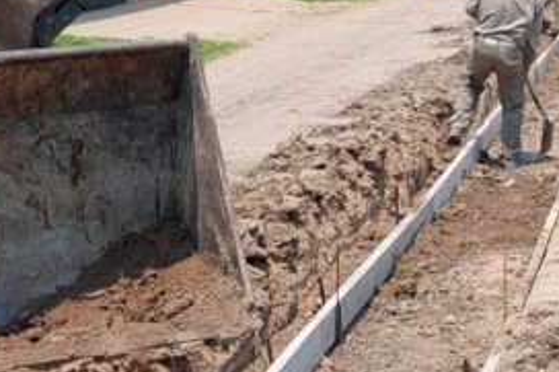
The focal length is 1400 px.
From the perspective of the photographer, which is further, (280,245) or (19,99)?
(280,245)

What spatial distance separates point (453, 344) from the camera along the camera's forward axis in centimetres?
727

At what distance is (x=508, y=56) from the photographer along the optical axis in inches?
430

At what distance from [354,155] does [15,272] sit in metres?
5.51

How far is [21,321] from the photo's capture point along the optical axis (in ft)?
14.9

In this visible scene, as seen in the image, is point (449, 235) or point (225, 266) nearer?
point (225, 266)

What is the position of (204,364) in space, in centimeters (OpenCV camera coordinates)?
(-34, 81, 636)

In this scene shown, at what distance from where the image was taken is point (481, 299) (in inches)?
312

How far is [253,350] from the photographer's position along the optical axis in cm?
680

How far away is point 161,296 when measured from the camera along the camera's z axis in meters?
4.48

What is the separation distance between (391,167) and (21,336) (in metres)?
5.94

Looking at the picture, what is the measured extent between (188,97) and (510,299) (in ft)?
11.2

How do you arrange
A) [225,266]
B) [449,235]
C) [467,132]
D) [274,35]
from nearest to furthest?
1. [225,266]
2. [449,235]
3. [467,132]
4. [274,35]

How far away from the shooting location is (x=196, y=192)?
15.5 feet

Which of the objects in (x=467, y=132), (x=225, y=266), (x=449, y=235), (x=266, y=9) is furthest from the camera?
(x=266, y=9)

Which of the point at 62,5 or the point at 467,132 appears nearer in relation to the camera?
the point at 62,5

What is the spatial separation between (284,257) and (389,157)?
2.61 metres

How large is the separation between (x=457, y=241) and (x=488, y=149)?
2753mm

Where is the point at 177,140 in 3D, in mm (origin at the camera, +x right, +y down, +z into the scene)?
(-350, -156, 4825)

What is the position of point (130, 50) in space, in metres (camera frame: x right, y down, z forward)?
(-0.50, -0.46, 4.74)

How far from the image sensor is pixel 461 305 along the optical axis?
309 inches

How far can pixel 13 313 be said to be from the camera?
461 centimetres

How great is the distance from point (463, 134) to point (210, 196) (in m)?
7.48
